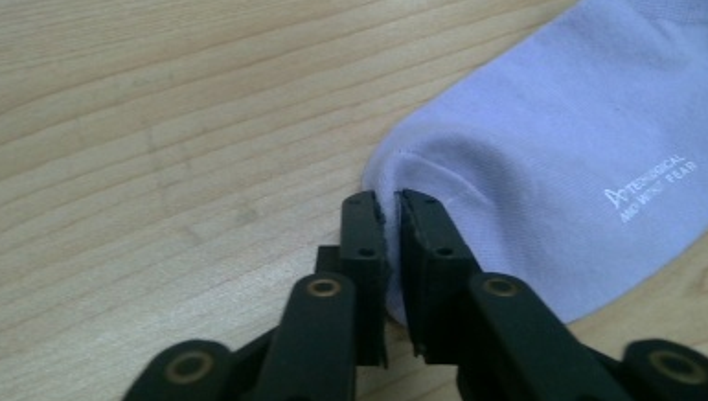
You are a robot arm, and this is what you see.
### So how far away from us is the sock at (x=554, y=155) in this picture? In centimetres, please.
10.5

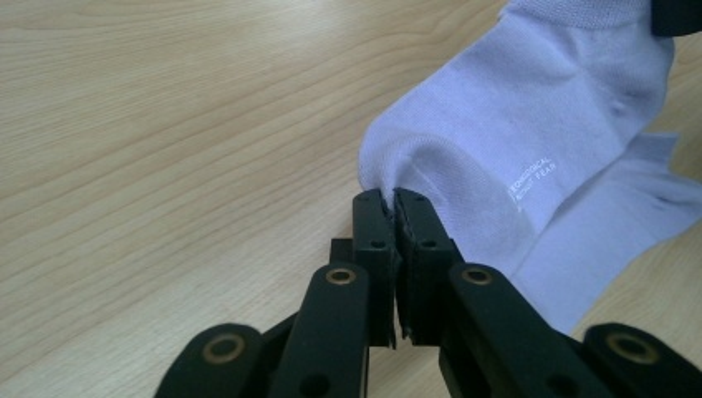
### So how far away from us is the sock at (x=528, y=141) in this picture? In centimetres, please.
15.4

